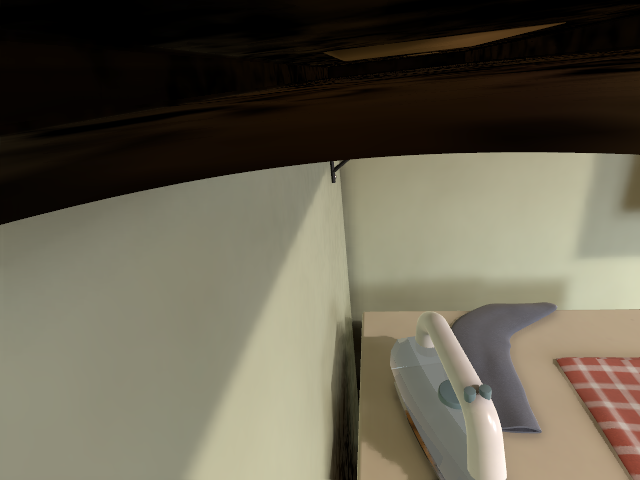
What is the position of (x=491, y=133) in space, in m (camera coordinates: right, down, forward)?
(0.011, -0.007, 0.022)

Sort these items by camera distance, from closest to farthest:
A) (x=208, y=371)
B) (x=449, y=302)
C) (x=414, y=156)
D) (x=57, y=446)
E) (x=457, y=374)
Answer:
(x=57, y=446)
(x=208, y=371)
(x=457, y=374)
(x=414, y=156)
(x=449, y=302)

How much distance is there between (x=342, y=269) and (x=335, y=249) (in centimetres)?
12.6

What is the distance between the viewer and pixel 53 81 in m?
0.088

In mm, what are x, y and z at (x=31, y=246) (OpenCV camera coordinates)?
(-65, 1, 81)

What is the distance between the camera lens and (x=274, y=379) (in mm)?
258

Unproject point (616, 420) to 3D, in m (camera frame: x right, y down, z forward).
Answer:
(0.389, 0.237, 0.471)

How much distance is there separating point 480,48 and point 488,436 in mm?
516

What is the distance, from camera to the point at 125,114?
0.108 m

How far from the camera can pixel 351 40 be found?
189 millimetres

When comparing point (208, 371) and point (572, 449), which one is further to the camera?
point (572, 449)

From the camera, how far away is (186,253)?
146 millimetres

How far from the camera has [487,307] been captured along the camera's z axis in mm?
709

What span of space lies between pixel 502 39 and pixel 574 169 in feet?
1.691

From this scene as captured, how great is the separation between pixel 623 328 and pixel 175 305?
2.555ft

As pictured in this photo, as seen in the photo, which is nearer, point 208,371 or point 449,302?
point 208,371

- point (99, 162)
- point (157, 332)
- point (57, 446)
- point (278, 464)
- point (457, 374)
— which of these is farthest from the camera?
point (457, 374)

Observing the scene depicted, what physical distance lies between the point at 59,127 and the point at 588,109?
95 mm

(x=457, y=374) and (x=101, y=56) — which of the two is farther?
(x=457, y=374)

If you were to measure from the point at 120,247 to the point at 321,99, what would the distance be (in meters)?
0.076

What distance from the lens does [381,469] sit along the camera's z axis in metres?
0.451

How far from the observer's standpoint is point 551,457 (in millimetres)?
443

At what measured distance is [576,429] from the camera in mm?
472
